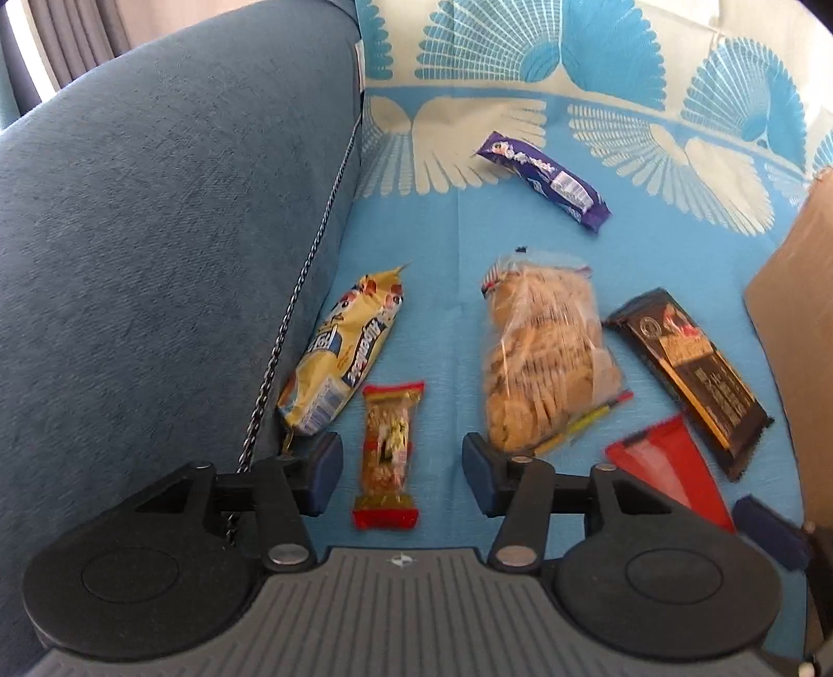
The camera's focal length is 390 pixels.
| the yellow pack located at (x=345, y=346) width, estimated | 0.032 m |
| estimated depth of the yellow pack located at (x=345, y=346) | 0.187 m |
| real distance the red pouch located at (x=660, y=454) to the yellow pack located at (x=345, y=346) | 0.161 m |
